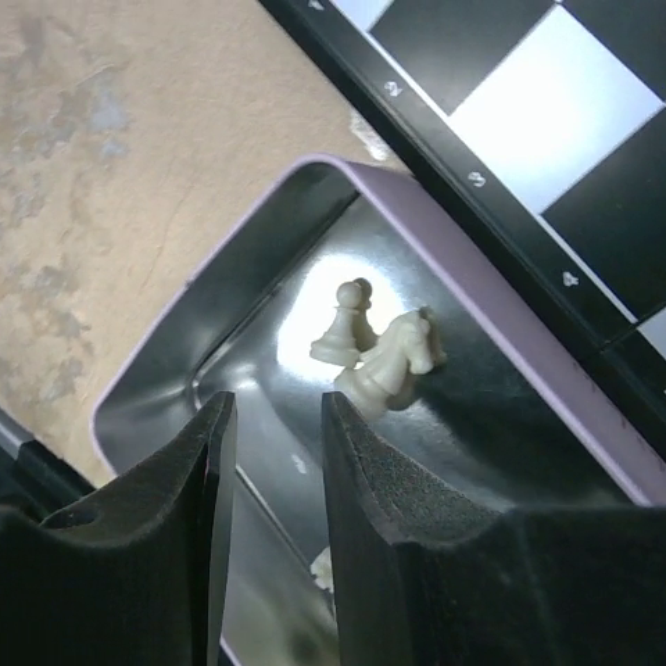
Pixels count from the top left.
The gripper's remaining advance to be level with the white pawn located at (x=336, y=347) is 2.8 cm.
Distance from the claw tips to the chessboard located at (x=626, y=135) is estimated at 9.7 cm.
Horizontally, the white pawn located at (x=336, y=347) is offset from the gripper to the right.
